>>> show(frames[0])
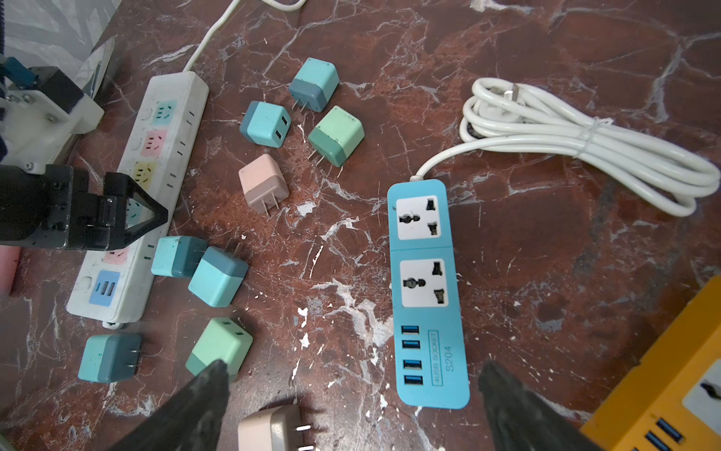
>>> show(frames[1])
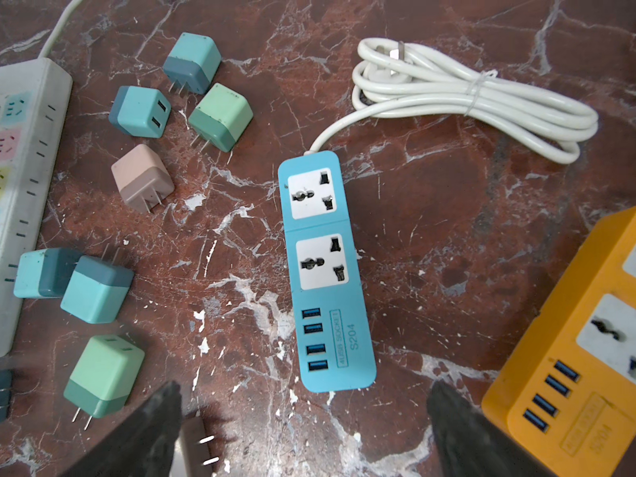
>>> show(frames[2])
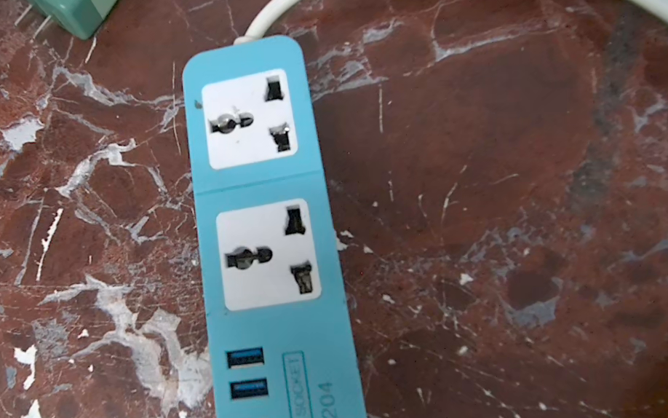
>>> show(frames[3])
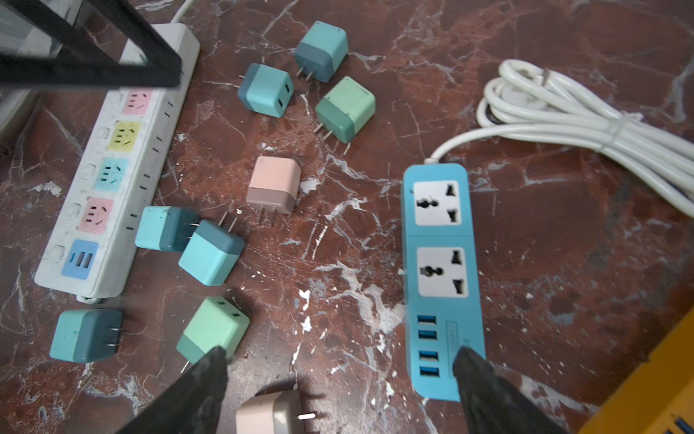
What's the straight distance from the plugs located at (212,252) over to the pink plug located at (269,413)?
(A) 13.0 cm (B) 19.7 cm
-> A
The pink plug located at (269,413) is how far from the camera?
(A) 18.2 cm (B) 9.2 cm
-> A
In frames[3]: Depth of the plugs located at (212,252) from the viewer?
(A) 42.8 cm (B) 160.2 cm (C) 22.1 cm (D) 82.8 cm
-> C
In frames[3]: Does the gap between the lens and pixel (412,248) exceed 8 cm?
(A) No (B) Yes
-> B
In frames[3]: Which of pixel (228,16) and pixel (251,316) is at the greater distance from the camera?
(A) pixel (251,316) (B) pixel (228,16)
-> B
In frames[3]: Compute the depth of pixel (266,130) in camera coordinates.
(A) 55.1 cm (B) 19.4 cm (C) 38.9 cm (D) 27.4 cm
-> D
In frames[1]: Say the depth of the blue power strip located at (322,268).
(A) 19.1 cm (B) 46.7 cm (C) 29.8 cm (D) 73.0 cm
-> A
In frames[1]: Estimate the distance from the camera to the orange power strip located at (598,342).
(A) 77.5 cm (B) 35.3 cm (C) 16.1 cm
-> C
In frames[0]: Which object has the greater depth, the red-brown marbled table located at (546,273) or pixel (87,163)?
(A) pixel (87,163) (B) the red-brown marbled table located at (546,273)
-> A
